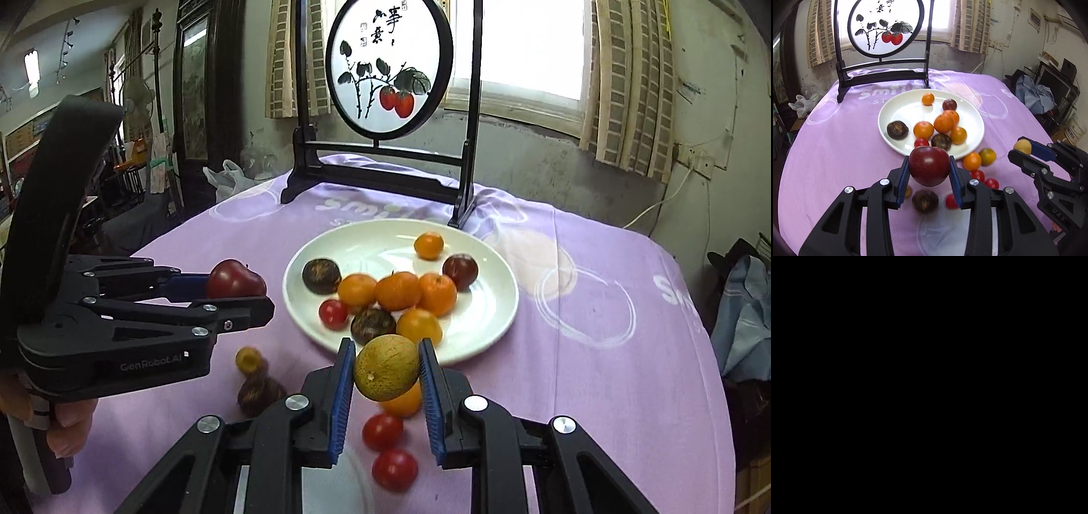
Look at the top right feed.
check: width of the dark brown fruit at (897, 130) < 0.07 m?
Yes.
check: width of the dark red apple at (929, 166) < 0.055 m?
Yes.
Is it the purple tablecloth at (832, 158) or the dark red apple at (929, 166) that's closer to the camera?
The dark red apple.
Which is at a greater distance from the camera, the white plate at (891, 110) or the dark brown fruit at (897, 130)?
The white plate.
